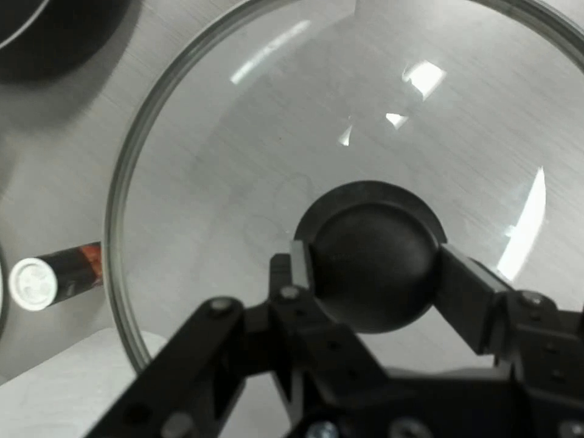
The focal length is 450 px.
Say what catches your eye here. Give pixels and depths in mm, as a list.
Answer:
- knob (375,261): 157 mm

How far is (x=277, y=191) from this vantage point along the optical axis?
392 millimetres

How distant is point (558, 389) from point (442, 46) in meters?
0.326

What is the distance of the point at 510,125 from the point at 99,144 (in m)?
0.359

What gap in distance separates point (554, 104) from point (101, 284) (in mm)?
411

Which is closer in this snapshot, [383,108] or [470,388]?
[470,388]

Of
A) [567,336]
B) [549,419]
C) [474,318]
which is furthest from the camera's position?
[474,318]

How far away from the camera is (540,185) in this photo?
34.7 centimetres

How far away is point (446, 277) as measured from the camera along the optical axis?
15.6 cm

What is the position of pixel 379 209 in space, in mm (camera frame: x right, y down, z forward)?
(31, -3, 159)

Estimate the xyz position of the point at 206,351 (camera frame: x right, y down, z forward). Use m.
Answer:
(-0.019, 0.030, 0.100)

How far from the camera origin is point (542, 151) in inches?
13.57

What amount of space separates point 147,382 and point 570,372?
0.085 meters

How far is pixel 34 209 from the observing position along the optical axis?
441mm

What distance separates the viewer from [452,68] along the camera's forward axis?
35.5 cm

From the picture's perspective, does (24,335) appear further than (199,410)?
Yes

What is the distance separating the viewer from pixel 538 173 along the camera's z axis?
346 mm

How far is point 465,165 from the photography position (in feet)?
1.174
